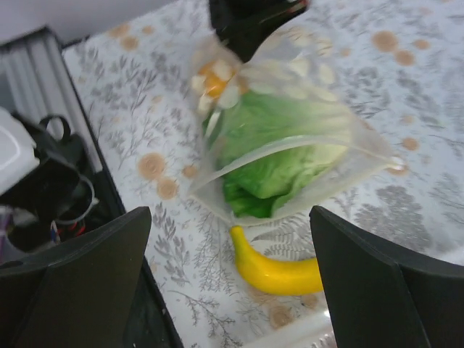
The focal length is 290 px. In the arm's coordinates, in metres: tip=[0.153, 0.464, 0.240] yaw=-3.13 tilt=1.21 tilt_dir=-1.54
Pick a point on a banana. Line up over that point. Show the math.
Banana: at (279, 272)
Going straight down, the gripper lands at: (239, 246)
Offset right in the picture: about 0.044 m
Offset up in the picture: about -0.027 m
Picture right, in the arm's axes = (cos(yaw), sin(yaw)) = (cos(-3.13), sin(-3.13)) = (-1.000, -0.012)
Picture up, in the arm's axes = (-sin(yaw), cos(yaw)) = (0.012, -1.000)
Move = offset right * picture right + offset up * picture up = 0.044 * (-1.000, -0.012) + (-0.027) * (0.012, -1.000) = (-0.044, 0.026) m
New position = tip + move = (0.153, 0.464) + (-0.044, 0.026) = (0.109, 0.490) m
Distance to move = sqrt((-0.044)^2 + 0.026^2) = 0.051 m
Already lined up (within 0.02 m)? 0.051 >= 0.02, so no
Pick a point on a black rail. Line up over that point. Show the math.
Black rail: at (43, 182)
Going straight down, the gripper lands at: (239, 246)
Offset right in the picture: about -0.180 m
Offset up in the picture: about 0.050 m
Picture right, in the arm's axes = (cos(yaw), sin(yaw)) = (cos(-3.13), sin(-3.13)) = (-1.000, -0.012)
Picture up, in the arm's axes = (-sin(yaw), cos(yaw)) = (0.012, -1.000)
Move = offset right * picture right + offset up * picture up = -0.180 * (-1.000, -0.012) + 0.050 * (0.012, -1.000) = (0.181, -0.048) m
New position = tip + move = (0.153, 0.464) + (0.181, -0.048) = (0.334, 0.416) m
Distance to move = sqrt(0.181^2 + (-0.048)^2) = 0.187 m
Already lined up (within 0.02 m)? 0.187 >= 0.02, so no
